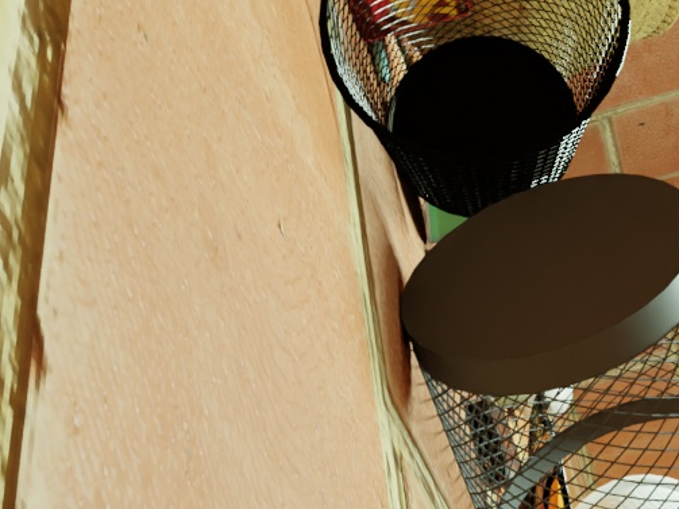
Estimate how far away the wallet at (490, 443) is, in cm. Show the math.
Opposite edges: (479, 398), (503, 486)
True span: about 7.4 cm
Apparent span = sqrt((503 - 479)^2 + (486 - 398)^2) = 91 px
Focal length: about 1240 px
Depth = focal length * true span / apparent span = 1240 * 7.4 / 91 = 100.8 cm
